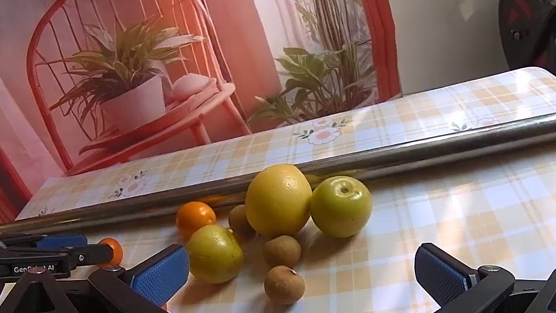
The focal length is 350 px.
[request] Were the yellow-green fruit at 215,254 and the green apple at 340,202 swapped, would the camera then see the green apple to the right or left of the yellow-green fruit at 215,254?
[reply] left
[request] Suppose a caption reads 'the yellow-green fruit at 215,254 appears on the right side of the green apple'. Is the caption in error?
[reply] yes
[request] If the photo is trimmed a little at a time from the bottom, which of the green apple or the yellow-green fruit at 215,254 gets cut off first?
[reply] the yellow-green fruit
